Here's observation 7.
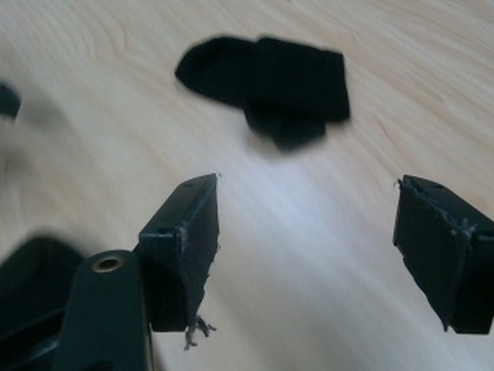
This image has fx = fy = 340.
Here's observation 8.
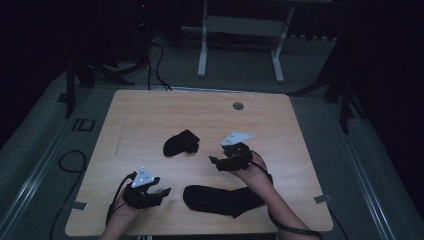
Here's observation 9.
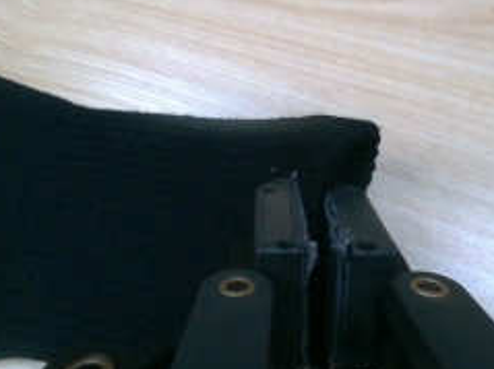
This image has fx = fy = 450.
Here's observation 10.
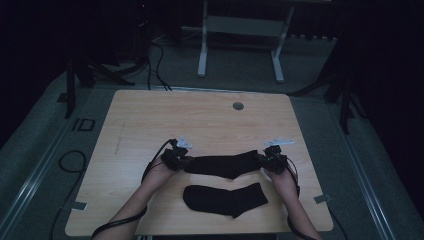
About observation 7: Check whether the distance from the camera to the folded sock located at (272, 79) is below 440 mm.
Yes.
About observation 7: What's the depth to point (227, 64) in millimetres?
270 mm.
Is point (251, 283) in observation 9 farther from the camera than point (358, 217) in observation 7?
No.
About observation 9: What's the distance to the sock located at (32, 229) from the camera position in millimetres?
128 mm.
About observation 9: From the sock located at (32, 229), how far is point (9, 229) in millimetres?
9 mm.
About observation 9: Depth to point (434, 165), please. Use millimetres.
139 mm.
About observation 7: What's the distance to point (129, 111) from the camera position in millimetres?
259 mm.
